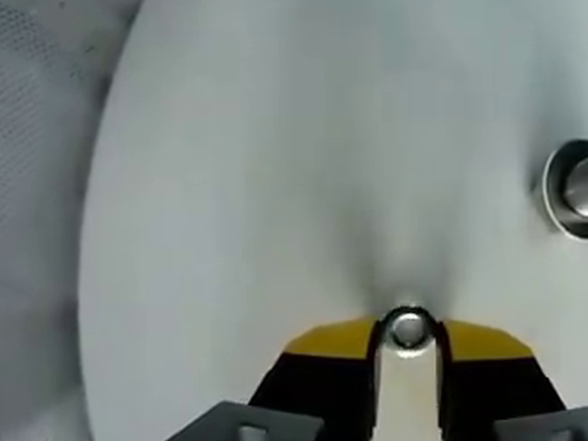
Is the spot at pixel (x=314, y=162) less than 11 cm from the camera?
No.

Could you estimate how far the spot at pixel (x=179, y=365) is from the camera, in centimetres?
Around 14.8 cm.

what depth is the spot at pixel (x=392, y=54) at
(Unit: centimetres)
Around 13.9 cm.

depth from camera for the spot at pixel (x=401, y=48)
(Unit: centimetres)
Around 13.9 cm.

